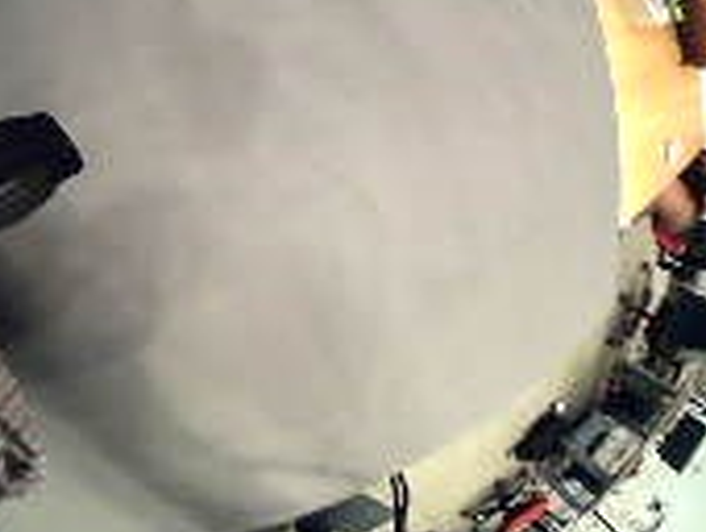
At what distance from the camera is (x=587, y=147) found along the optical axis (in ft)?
0.61

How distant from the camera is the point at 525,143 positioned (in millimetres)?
160

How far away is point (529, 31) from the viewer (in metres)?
0.13

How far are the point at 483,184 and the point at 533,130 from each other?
48mm

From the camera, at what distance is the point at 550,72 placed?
14.8 centimetres

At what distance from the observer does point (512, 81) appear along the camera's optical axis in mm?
140

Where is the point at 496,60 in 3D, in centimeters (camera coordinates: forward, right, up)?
(13.2, 7.3, 9.8)

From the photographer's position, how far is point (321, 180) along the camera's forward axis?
122 millimetres

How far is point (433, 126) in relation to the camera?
0.438 ft

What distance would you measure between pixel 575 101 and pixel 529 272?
0.11 m

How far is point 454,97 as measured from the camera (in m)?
0.13

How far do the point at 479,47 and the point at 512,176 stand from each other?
7.1cm

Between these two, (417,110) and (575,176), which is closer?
(417,110)

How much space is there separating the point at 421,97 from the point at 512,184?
78 millimetres

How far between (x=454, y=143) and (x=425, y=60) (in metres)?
0.04

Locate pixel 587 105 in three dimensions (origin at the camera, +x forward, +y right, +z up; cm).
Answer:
(17.2, 16.1, 10.2)

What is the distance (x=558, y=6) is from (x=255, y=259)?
0.22 meters

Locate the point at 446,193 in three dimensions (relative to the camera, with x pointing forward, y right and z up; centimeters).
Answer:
(15.0, 4.5, 3.4)

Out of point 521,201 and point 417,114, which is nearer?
point 417,114

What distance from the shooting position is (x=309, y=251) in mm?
130
